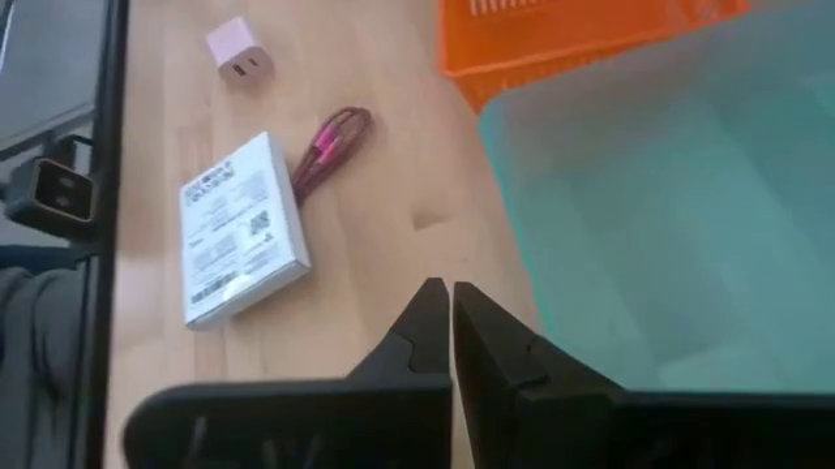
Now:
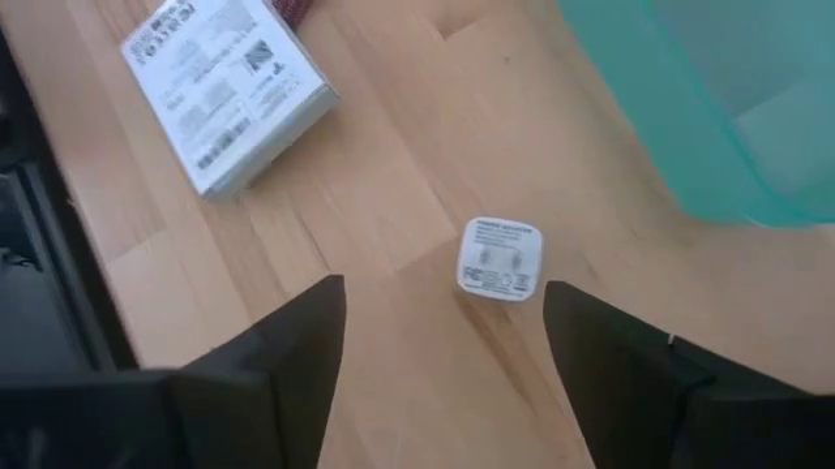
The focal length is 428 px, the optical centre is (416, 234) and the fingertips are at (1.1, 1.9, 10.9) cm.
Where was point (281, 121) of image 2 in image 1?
[256, 282]
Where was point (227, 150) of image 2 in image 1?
[214, 293]
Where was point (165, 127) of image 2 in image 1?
[183, 260]
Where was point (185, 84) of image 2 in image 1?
[207, 230]
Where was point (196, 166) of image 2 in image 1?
[190, 299]
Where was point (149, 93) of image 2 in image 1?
[184, 229]
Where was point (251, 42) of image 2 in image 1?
[258, 210]
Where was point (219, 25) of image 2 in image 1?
[243, 191]
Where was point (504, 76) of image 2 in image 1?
[457, 274]
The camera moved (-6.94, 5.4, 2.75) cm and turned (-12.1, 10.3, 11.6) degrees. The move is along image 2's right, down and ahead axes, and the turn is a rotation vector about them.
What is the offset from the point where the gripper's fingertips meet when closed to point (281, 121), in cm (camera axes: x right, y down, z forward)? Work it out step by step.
In image 1: (256, 282)
Lens distortion: small
Without the rotation = (256, 282) rotated by (12.1, -10.3, -11.6) degrees = (168, 234)
Shift in x = 168 - 281 = -113 px
Pixels from centre = 168 - 416 = -248 px
Depth = (focal length * move right - pixels from centre * move ahead) / shift = (428 * (-6.94) - (-248) * 2.75) / (-113) = (-2970.32 - (-682)) / (-113) = -2288.32 / (-113) = 20.3 cm
Right of the camera = (x - centre x) * depth / focal length = (281 - 416) * 20.3 / 428 = -6.4 cm
Down from the camera = (y - centre y) * depth / focal length = (121 - 234) * 20.3 / 428 = -5.4 cm
From the fingertips = (right, down, depth) - fingertips = (-6.4, -5.4, 20.3) - (1.1, 1.9, 10.9) = (-7.5, -7.3, 9.4) cm
Between the fingers? no
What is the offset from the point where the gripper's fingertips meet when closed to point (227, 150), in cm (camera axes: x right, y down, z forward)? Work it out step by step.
In image 1: (214, 293)
Lens distortion: small
Without the rotation = (214, 293) rotated by (12.1, -10.3, -11.6) degrees = (124, 255)
Shift in y = 255 - 150 = 105 px
Pixels from centre = 255 - 234 = 21 px
Depth = (focal length * move down - pixels from centre * move ahead) / shift = (428 * 5.4 - 21 * 2.75) / 105 = (2311.2 - 57.75) / 105 = 2253.45 / 105 = 21.5 cm
Right of the camera = (x - centre x) * depth / focal length = (227 - 416) * 21.5 / 428 = -9.5 cm
Down from the camera = (y - centre y) * depth / focal length = (150 - 234) * 21.5 / 428 = -4.2 cm
From the fingertips = (right, down, depth) - fingertips = (-9.5, -4.2, 21.5) - (1.1, 1.9, 10.9) = (-10.6, -6.1, 10.6) cm
Between the fingers? no
